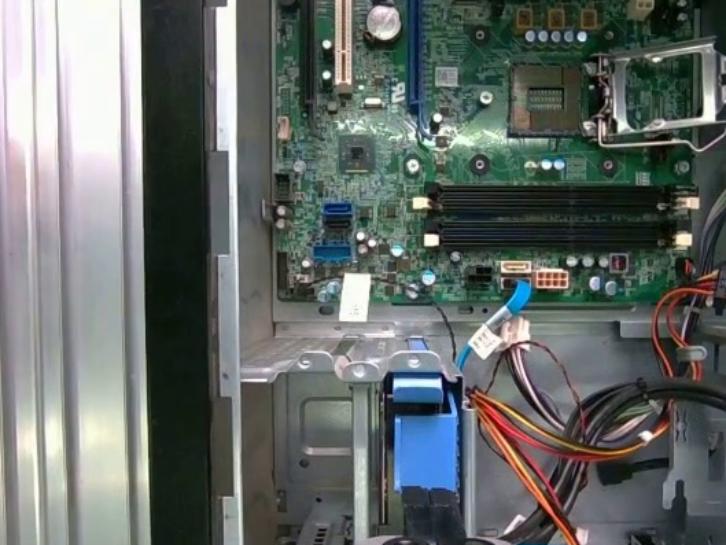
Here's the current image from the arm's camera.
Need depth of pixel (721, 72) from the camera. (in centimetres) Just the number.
28.7

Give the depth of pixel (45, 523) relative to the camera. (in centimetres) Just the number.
34.9

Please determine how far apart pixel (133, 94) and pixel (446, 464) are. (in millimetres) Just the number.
297

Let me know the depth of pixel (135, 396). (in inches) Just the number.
13.7

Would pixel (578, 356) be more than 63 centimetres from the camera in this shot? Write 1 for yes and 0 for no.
0

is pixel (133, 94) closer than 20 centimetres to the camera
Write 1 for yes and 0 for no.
0

